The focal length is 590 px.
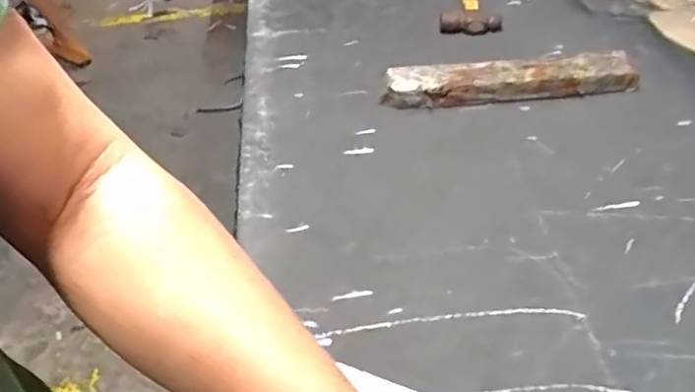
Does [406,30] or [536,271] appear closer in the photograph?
[536,271]

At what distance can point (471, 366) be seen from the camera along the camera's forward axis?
42.0cm

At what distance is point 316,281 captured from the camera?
478 millimetres

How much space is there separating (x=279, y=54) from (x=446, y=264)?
0.378 meters

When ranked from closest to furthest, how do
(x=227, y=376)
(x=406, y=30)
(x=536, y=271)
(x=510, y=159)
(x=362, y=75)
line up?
(x=227, y=376), (x=536, y=271), (x=510, y=159), (x=362, y=75), (x=406, y=30)

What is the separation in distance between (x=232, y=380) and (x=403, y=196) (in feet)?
0.994

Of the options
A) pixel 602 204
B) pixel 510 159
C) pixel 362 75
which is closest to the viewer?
pixel 602 204

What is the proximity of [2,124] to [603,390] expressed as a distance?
0.391 m

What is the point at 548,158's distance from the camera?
1.913 feet

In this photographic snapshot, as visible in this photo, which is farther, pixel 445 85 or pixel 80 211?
pixel 445 85

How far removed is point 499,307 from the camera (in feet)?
1.489

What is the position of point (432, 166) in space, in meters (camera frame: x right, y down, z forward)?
(0.083, -0.028, 0.575)

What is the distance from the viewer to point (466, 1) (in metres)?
0.783

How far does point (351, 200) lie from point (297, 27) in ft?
1.084

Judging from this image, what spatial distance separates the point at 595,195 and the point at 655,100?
0.589 feet

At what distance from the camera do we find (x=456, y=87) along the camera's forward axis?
628mm

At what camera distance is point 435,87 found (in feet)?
2.049

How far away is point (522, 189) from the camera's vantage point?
0.550 m

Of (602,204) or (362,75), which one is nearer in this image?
(602,204)

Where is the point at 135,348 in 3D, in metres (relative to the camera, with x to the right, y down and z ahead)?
(-0.106, 0.076, 0.295)

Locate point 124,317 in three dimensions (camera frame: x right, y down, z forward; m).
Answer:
(-0.108, 0.059, 0.287)

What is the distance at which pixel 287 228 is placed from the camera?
0.524 m

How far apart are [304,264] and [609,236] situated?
260mm
